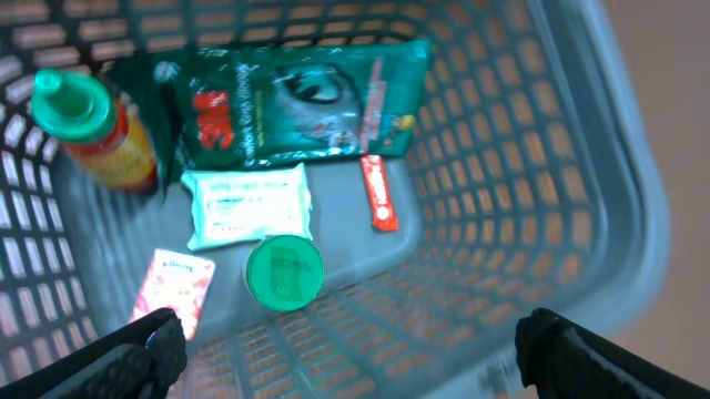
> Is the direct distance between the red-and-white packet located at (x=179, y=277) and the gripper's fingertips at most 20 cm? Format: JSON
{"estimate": false}
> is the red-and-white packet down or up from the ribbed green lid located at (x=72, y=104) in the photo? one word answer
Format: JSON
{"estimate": "down"}
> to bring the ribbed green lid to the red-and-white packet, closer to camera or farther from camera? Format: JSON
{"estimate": "farther"}
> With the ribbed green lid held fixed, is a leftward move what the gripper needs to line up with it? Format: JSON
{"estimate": true}
